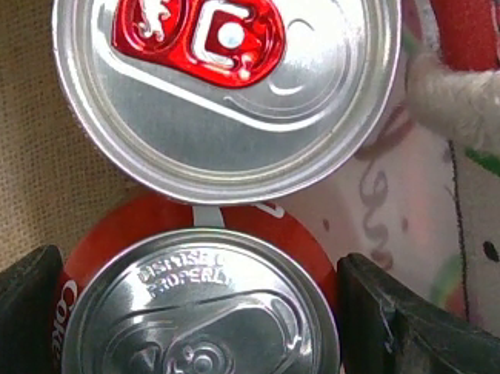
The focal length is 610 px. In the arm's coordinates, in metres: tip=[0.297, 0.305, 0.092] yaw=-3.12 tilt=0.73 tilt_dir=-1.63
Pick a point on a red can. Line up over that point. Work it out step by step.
Red can: at (202, 362)
Where the gripper would land: (215, 257)
Offset right in the image ≈ -0.004 m
Offset up in the image ≈ -0.008 m
Image right, in the arm's axes = (cos(yaw), sin(yaw)) = (cos(-3.12), sin(-3.12)) = (-1.000, -0.022)
Image up, in the arm's axes = (-sin(yaw), cos(yaw)) = (0.022, -1.000)
Move = offset right × image right + offset up × image up = -0.004 × (-1.000, -0.022) + (-0.008) × (0.022, -1.000) = (0.004, 0.008) m
Goal = tip + move = (0.297, 0.305) + (0.004, 0.008) = (0.301, 0.313) m
Distance to move = √(0.004² + 0.008²) = 0.009 m
Lined up to begin with (within 0.02 m)? 0.009 < 0.02, so yes
